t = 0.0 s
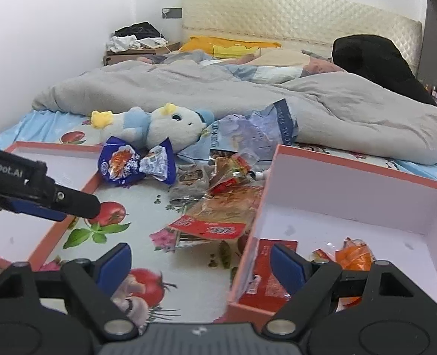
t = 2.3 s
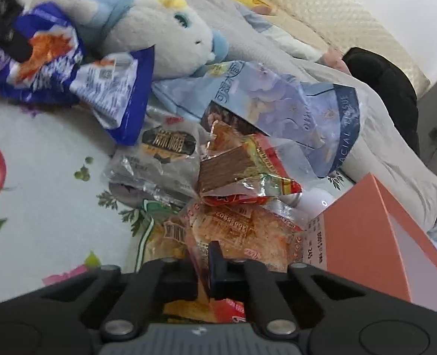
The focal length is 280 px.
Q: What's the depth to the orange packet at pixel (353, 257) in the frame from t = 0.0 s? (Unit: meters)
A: 0.324 meters
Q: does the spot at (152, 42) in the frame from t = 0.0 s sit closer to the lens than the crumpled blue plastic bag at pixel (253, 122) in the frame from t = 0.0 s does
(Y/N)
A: N
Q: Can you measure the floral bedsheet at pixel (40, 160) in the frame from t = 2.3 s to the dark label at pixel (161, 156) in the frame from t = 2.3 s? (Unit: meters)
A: 0.096 meters
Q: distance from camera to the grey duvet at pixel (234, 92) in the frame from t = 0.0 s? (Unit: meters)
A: 0.799 meters
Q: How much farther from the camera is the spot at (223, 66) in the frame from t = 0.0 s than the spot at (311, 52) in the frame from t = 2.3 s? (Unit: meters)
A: 0.272 meters
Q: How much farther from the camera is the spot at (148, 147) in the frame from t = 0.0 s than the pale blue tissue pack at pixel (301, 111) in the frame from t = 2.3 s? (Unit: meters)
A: 0.282 meters
